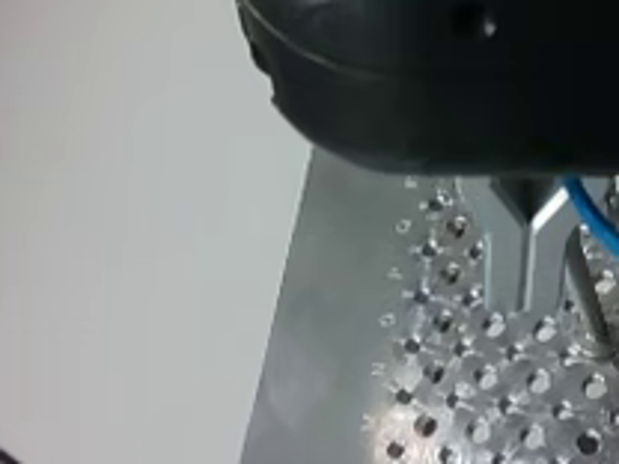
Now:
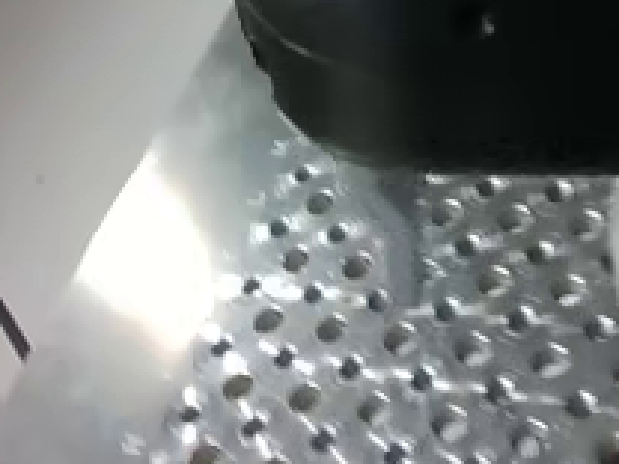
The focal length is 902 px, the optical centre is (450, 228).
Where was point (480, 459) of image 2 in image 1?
out of view
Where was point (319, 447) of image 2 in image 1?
out of view
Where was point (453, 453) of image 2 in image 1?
out of view
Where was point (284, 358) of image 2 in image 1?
out of view
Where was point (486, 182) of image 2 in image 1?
[555, 462]
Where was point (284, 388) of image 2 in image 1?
out of view
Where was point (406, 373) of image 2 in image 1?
out of view
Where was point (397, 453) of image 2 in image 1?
out of view
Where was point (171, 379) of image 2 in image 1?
out of view
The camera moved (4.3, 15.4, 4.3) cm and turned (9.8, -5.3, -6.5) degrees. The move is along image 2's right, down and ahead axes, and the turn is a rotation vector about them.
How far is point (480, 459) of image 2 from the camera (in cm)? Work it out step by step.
Match in image 1: out of view, so can't triangulate
Estimated depth ≈ 21.2 cm
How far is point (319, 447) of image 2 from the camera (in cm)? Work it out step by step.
Match in image 1: out of view, so can't triangulate
Estimated depth ≈ 22.4 cm
